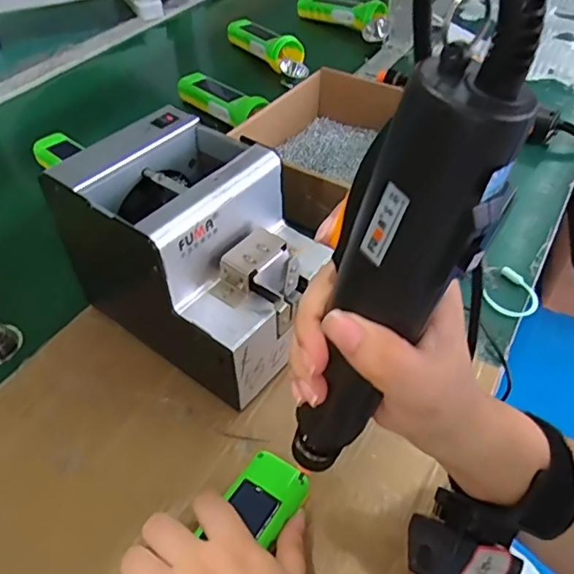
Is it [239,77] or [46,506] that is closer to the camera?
[46,506]

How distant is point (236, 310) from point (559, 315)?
1290 millimetres

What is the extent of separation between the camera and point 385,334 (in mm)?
202

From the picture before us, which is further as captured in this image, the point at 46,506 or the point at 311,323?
the point at 46,506

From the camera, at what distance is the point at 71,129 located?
1.120 m

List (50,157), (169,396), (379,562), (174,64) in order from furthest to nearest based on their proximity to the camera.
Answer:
(174,64) > (50,157) > (169,396) > (379,562)

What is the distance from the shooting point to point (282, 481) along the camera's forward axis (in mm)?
347

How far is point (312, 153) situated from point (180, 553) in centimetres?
45.3

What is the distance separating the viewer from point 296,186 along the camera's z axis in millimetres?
520

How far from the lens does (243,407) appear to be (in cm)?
40.9

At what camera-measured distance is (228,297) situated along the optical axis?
1.273 ft

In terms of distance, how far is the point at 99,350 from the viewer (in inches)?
17.89

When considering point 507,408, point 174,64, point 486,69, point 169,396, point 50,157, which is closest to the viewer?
point 486,69

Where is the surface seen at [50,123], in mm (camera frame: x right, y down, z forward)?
(-473, -326, 1087)

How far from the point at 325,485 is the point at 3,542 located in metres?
0.215

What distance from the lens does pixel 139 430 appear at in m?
0.409

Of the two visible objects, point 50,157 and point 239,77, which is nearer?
point 50,157

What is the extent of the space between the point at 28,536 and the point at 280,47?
689 millimetres

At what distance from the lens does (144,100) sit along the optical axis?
3.647 ft

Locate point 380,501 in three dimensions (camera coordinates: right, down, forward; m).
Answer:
(0.063, 0.144, 0.366)

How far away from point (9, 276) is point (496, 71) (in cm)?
114.7

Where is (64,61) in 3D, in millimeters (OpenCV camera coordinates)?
(-350, -355, 857)

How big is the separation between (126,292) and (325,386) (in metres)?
0.265
